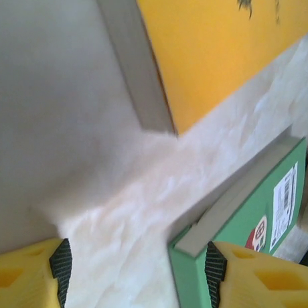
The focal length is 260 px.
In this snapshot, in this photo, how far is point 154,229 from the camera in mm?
129

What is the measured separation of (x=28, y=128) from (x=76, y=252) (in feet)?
0.168

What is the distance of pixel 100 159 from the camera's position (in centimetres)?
9.6

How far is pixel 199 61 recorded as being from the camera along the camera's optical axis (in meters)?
0.090

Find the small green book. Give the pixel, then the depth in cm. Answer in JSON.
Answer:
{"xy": [249, 223], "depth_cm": 16.8}

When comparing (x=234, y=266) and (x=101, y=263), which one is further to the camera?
(x=101, y=263)

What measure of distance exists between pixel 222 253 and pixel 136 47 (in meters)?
0.069

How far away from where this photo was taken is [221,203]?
0.161 m

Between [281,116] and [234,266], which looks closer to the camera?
[234,266]

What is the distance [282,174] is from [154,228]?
0.113 m

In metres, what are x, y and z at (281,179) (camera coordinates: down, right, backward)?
(0.018, 0.090, -0.192)

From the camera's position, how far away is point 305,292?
0.062m

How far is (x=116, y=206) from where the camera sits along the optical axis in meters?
0.107

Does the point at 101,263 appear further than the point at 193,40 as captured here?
Yes

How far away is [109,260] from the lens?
113mm

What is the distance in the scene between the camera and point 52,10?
0.072 meters

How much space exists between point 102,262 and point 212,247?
48mm

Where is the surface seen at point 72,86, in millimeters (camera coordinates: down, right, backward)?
(-21, -26, -82)
